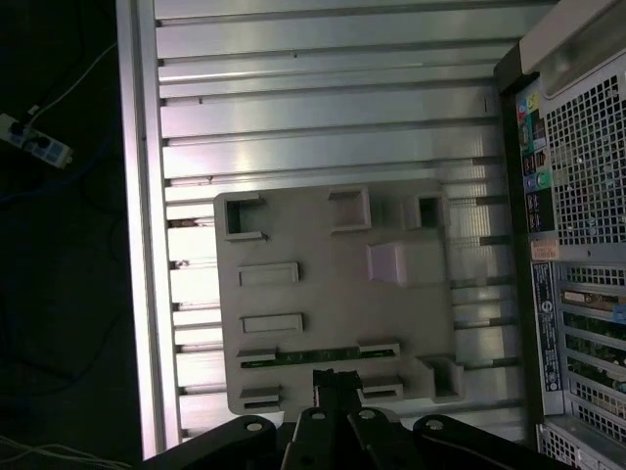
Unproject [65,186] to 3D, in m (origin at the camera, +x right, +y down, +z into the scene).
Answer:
(-0.762, -0.164, 1.177)

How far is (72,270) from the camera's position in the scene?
1168 mm

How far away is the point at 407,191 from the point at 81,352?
1.187m

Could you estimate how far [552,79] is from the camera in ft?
1.021

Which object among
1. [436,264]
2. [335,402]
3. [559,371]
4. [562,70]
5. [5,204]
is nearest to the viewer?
[335,402]

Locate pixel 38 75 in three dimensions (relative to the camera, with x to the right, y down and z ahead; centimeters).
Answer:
(-85.7, -51.2, 119.5)

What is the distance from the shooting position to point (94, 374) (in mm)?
1163

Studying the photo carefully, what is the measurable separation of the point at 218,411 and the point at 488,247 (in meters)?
0.304

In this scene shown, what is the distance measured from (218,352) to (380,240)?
18.7 centimetres

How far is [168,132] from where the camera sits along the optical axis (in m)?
0.373

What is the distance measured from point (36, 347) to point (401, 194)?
1.267 metres

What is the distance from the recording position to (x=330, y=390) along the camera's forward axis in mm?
144

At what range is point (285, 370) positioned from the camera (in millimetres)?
358

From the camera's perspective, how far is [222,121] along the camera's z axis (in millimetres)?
375

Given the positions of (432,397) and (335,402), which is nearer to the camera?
(335,402)

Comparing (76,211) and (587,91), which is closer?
(587,91)

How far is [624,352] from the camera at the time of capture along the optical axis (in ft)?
0.919
